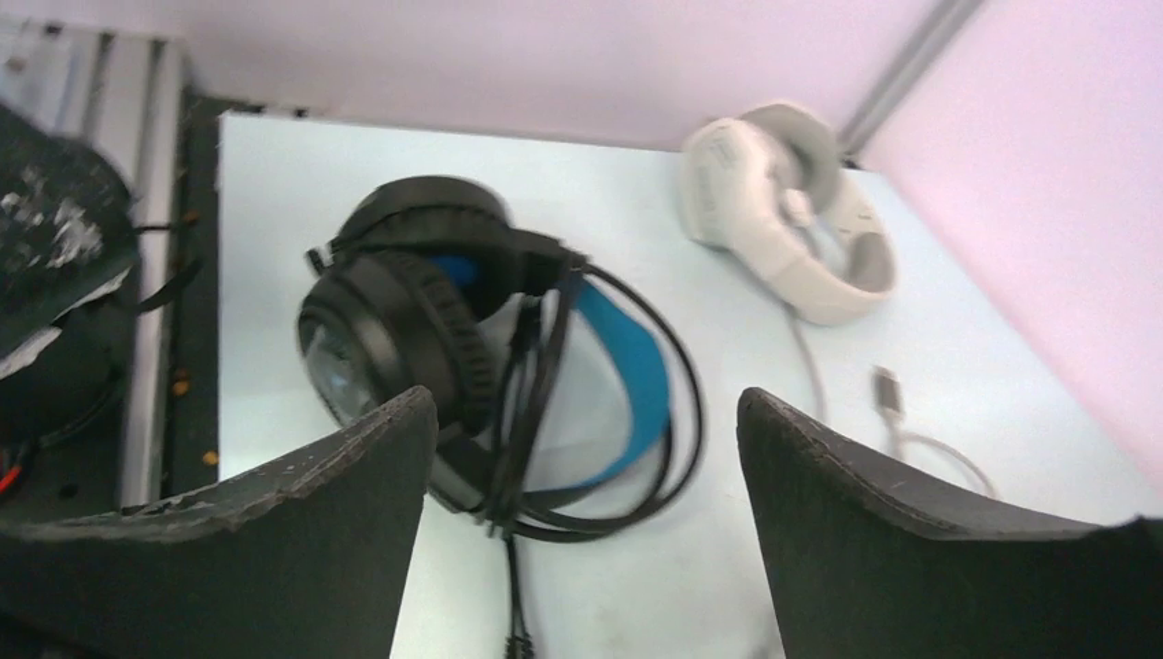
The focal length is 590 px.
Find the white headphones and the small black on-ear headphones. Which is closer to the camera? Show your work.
White headphones: at (764, 179), depth ≈ 44.5 cm
Small black on-ear headphones: at (429, 264), depth ≈ 26.5 cm
Depths: 26.5 < 44.5
Closer to the camera: small black on-ear headphones
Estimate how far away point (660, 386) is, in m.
0.342
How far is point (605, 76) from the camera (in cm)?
58.6
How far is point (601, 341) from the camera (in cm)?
38.9
